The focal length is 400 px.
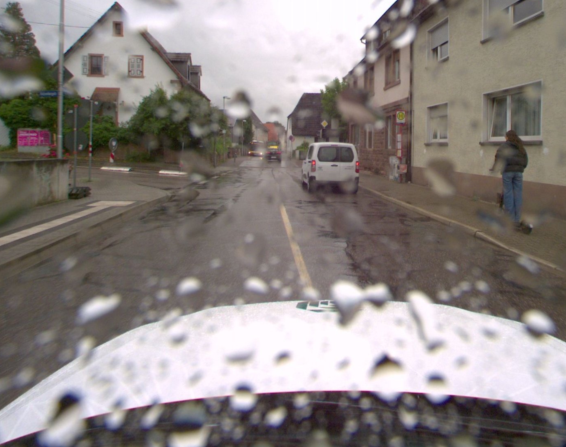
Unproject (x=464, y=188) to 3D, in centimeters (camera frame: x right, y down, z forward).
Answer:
(565, -106, 1179)

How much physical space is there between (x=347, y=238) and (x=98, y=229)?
26.4ft

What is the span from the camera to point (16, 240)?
6488 millimetres

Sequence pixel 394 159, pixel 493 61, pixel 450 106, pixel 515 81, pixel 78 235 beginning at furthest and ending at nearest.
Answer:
pixel 394 159 > pixel 450 106 > pixel 493 61 > pixel 515 81 > pixel 78 235

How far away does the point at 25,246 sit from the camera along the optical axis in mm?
6270

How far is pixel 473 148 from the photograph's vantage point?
10729mm

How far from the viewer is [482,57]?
10.2 metres

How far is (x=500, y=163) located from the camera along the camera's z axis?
22.9ft

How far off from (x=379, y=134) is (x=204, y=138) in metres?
12.7

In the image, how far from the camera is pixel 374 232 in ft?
23.9

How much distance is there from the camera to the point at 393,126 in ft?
60.1

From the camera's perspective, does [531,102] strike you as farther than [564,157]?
Yes

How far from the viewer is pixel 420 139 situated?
14.9 metres

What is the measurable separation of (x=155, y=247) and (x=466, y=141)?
30.9 feet

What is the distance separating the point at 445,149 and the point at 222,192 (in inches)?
305

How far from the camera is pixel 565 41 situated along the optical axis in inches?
279

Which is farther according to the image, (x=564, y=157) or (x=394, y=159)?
(x=394, y=159)

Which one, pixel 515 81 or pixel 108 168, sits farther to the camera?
pixel 108 168

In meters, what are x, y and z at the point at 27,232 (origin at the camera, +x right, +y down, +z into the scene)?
(-4.12, 0.07, 7.10)

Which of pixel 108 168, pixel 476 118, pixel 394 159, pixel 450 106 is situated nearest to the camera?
pixel 476 118

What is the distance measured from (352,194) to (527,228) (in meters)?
7.26

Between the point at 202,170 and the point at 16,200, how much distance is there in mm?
18326

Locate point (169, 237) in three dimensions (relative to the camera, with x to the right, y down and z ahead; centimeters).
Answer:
(-192, 18, 730)
